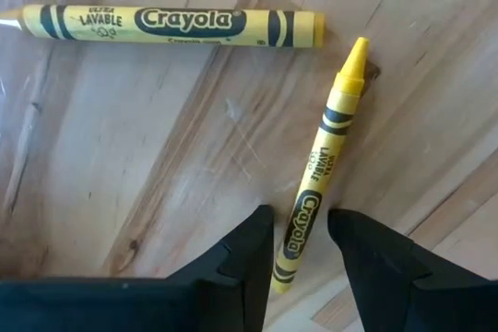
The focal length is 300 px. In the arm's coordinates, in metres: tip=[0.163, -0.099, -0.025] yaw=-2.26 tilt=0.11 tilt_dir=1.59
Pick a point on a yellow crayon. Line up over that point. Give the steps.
Yellow crayon: at (317, 170)
Spot straight below the gripper: (312, 220)
Offset right in the image ≈ 0.000 m
Offset up in the image ≈ 0.026 m
Image right, in the arm's axes = (cos(yaw), sin(yaw)) = (cos(-2.26), sin(-2.26)) = (-0.636, -0.772)
Image up, in the arm's axes = (-sin(yaw), cos(yaw)) = (0.772, -0.636)
Move = offset right × image right + offset up × image up = 0.000 × (-0.636, -0.772) + 0.026 × (0.772, -0.636) = (0.020, -0.017) m
Target = tip + move = (0.163, -0.099) + (0.020, -0.017) = (0.183, -0.116) m
Distance to move = √(0.020² + (-0.017)²) = 0.026 m
Lined up before moving (within 0.02 m)? 0.026 ≥ 0.02, so no
